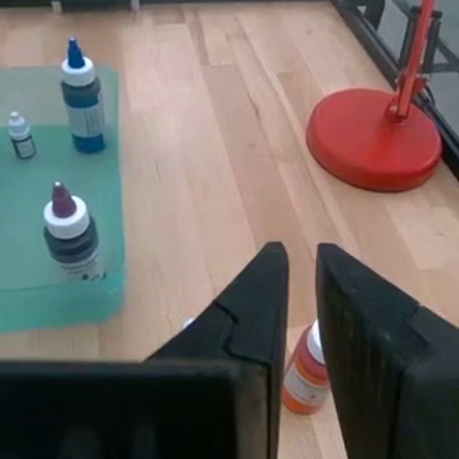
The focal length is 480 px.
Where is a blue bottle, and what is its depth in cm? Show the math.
Location: (81, 81)
Opposite edges: (63, 99), (101, 92)
Apparent size = sqrt((101 - 63)**2 + (99 - 92)**2) = 39 px
Physical size ~ 3.4 cm
Distance from the camera = focal length * physical size / apparent size = 480 * 3.4 / 39 = 41.8 cm
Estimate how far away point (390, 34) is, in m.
0.741
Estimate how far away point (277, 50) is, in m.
0.657
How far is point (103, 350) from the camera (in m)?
0.351
